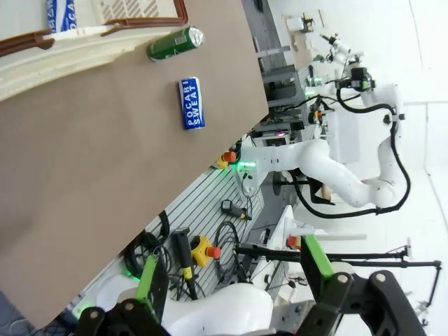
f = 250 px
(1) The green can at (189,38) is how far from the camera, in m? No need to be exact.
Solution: ~0.45 metres.
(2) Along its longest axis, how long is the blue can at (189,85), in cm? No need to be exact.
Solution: ~13 centimetres.
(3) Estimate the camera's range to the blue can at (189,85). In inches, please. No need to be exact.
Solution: ~24 inches.
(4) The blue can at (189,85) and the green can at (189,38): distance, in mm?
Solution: ~159 millimetres.
